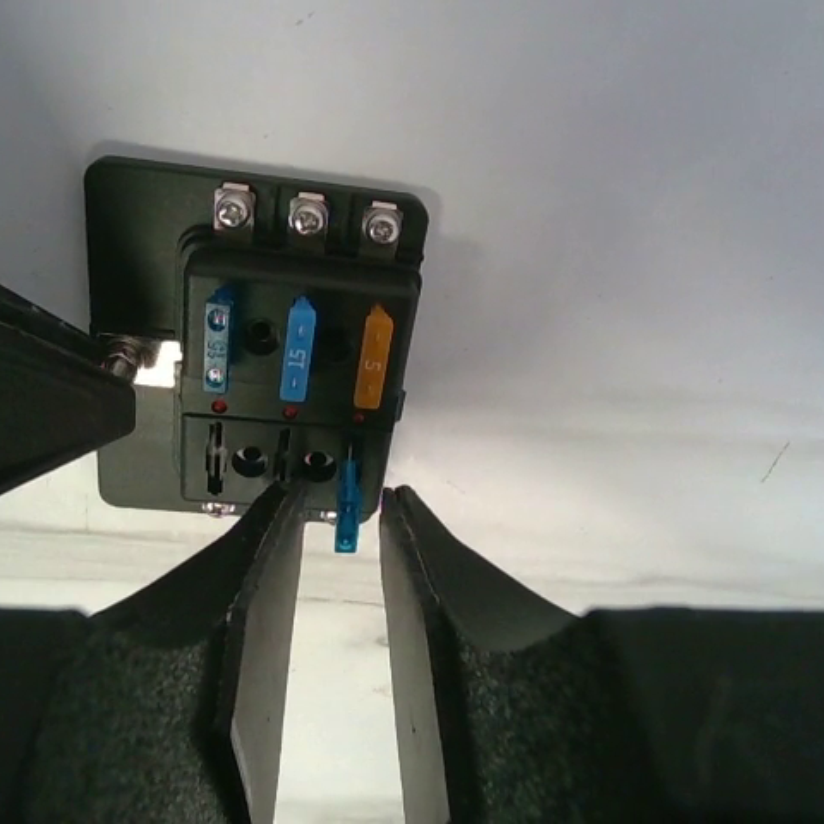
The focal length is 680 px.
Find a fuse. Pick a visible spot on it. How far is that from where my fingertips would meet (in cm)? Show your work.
Where the fingertips would meet: pixel (327, 498), depth ≈ 14.9 cm
Fuse: pixel (380, 325), depth ≈ 13.1 cm
Ahead = object depth − fingertip depth = 13.1 − 14.9 = -1.8 cm
Right of the fingertips ≈ 1.1 cm
Down from the fingertips ≈ -3.6 cm
Total distance = √(ahead² + right² + down²) = √((-1.8)² + 1.1² + (-3.6)²) = 4.2 cm
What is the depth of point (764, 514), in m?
0.196
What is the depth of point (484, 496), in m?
0.187
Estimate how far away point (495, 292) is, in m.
0.158
